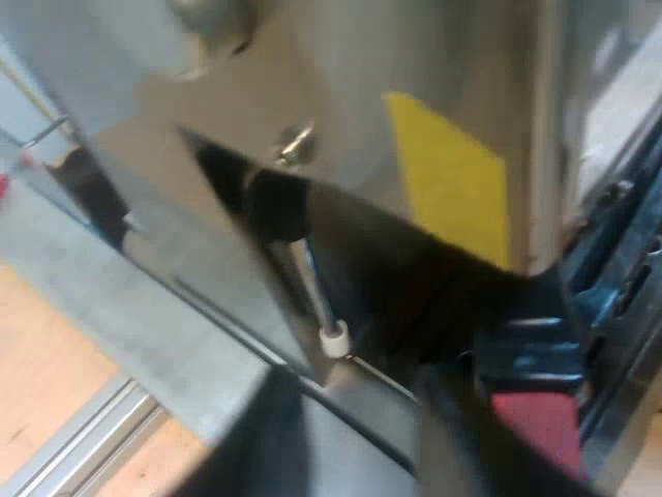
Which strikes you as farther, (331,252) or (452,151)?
(331,252)

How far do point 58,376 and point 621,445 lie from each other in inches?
13.33

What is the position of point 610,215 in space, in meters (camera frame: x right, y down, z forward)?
(0.144, -0.026, 0.335)

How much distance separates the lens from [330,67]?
123mm

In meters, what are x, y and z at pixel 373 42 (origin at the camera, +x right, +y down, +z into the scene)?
(0.006, -0.038, 0.109)

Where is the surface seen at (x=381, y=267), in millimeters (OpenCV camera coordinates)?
(21, 1, 309)

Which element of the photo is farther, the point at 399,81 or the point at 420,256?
the point at 420,256

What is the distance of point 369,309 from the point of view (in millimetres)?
319

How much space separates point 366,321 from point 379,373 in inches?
1.09

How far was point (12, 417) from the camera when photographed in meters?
0.405

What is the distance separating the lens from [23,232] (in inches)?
17.14

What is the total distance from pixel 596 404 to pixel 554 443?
4.7cm

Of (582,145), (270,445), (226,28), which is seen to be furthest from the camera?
(226,28)

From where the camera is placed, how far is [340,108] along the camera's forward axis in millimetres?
131

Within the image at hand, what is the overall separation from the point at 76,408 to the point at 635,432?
12.63 inches

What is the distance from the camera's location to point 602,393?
0.283 meters

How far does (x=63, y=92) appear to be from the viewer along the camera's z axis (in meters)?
0.249

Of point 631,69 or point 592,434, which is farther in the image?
point 592,434

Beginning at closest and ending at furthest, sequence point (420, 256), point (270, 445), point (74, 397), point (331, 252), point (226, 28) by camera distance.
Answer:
point (270, 445) < point (226, 28) < point (331, 252) < point (420, 256) < point (74, 397)

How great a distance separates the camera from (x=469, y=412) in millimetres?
93

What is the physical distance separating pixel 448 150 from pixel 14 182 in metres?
0.437

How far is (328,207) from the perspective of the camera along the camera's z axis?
0.247 m

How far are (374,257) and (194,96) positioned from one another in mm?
144
